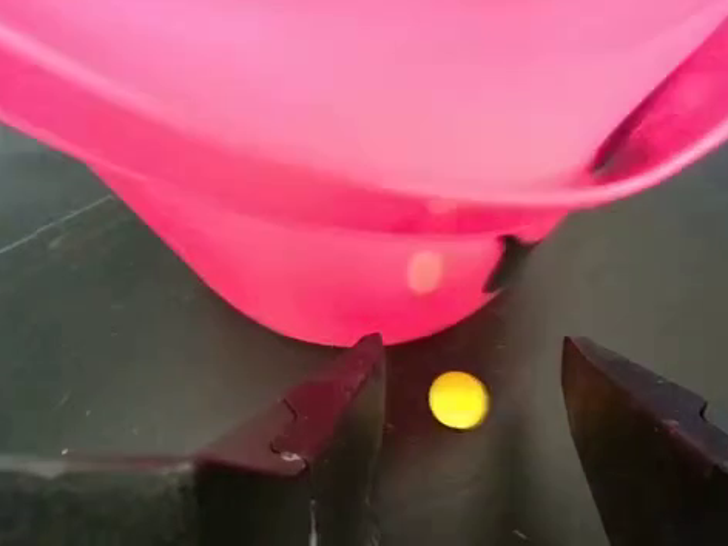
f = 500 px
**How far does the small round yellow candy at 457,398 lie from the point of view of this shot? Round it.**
I'd estimate 0.13 m.

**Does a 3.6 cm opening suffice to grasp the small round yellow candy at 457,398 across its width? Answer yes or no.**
Yes.

